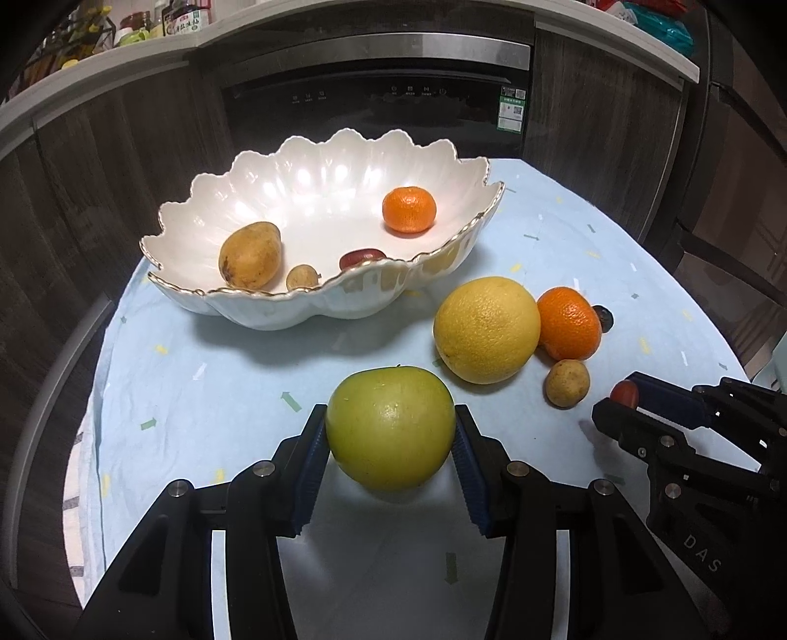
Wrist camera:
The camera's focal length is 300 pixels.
[request] The mandarin — how wide is it in reality? Don't use digits.
[reply] forty-four millimetres
[request] In this picture, how far from the camera is the green apple? Don't use digits.
[reply] eighty-eight millimetres
[request] How far away from the viewer does the small brown fruit sit? Don't use digits.
[reply] one hundred eighty-two millimetres
[request] For the white scalloped bowl and the mandarin, which is farther from the camera?
[reply] the mandarin
